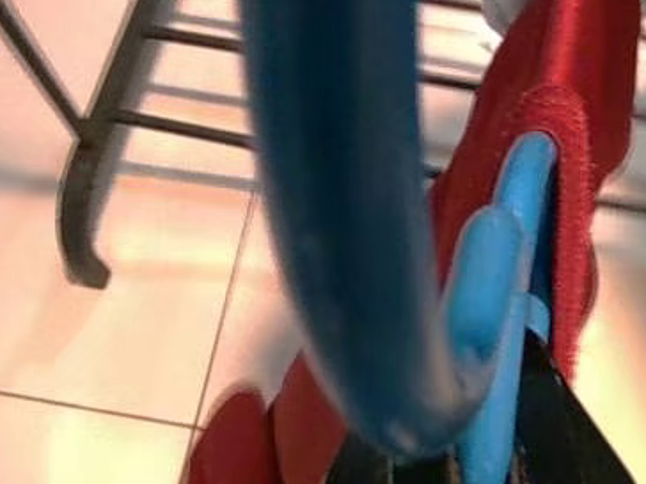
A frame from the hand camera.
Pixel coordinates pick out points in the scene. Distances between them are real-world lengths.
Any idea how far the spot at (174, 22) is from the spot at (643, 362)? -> 714 mm
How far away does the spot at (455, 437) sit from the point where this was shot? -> 66 mm
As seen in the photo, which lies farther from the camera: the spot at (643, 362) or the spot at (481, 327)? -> the spot at (643, 362)
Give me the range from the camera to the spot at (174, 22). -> 938 mm
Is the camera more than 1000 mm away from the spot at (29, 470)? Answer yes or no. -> no
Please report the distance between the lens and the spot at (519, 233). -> 84 mm
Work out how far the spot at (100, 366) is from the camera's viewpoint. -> 802 mm
